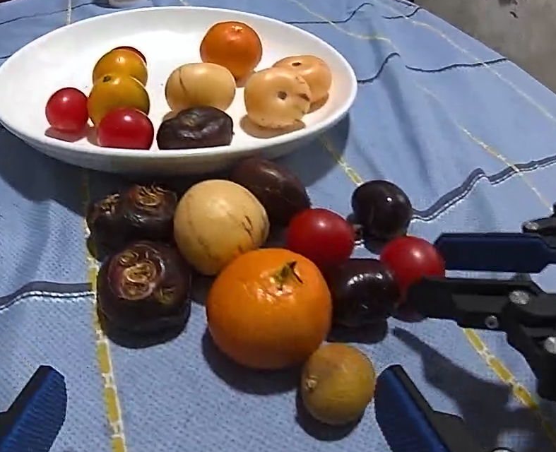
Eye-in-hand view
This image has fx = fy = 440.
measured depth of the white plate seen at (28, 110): 0.25 m.
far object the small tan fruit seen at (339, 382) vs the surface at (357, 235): The surface at (357, 235).
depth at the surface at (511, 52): 1.40 m.
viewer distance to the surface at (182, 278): 0.16 m.
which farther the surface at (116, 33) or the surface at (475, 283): The surface at (116, 33).
